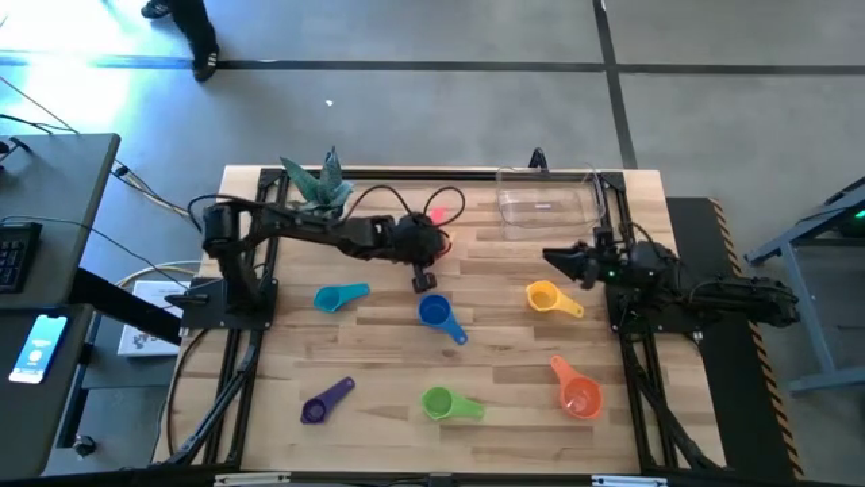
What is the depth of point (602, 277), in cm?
86.2
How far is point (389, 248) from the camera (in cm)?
83.6
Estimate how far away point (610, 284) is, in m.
0.862
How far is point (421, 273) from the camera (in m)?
0.949
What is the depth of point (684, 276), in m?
0.842
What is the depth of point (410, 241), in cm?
84.8
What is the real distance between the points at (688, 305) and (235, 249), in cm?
90.1
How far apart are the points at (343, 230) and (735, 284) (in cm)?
76.2
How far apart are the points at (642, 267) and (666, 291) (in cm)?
9.1
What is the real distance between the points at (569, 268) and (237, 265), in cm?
64.1
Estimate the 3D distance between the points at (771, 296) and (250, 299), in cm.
104.4
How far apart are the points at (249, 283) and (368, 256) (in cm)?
27.7
